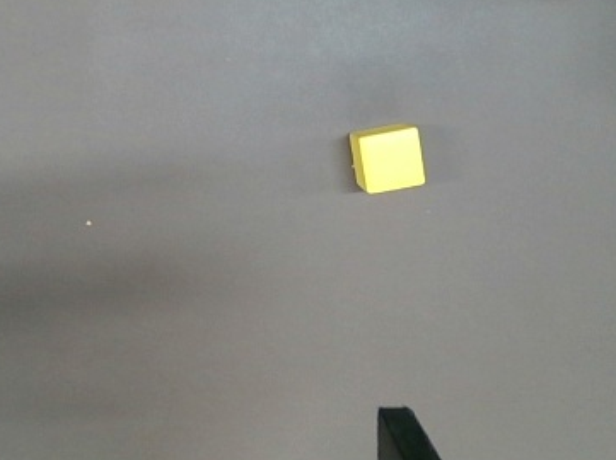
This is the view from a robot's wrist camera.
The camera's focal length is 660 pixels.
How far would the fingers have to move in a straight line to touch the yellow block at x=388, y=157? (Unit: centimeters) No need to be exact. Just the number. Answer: 42
